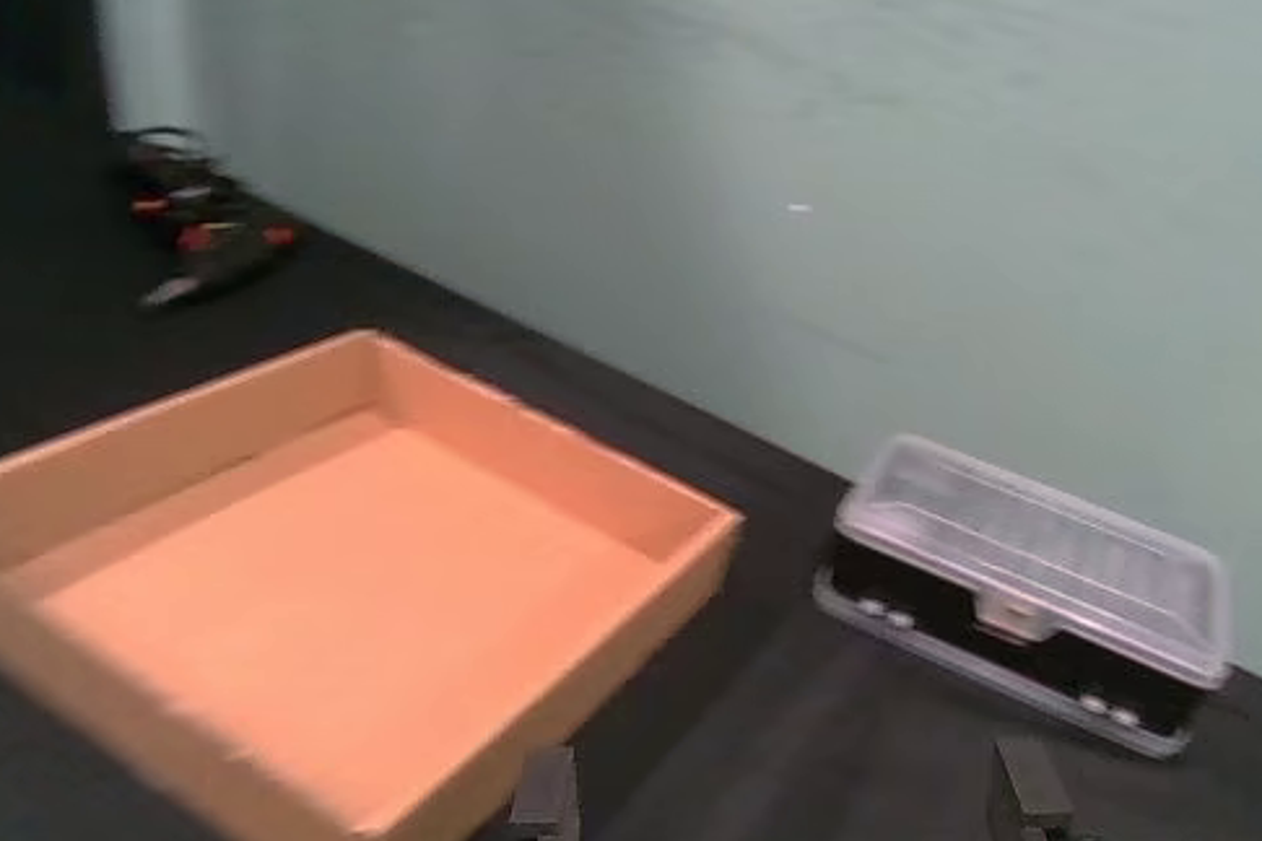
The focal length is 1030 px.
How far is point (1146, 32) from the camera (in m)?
0.630
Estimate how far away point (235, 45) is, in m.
1.052
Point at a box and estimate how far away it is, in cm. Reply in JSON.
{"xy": [331, 580], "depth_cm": 38.3}
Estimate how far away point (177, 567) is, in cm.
37.1
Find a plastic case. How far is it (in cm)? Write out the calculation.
Position in the image: (1047, 598)
Endpoints: (843, 509), (1227, 674)
Apparent size = √((1227 − 843)² + (674 − 509)²) = 418 px
Actual size ≈ 15.7 cm
Distance from the camera = focal length × actual size ÷ apparent size = 1030 × 15.7 ÷ 418 = 38.7 cm
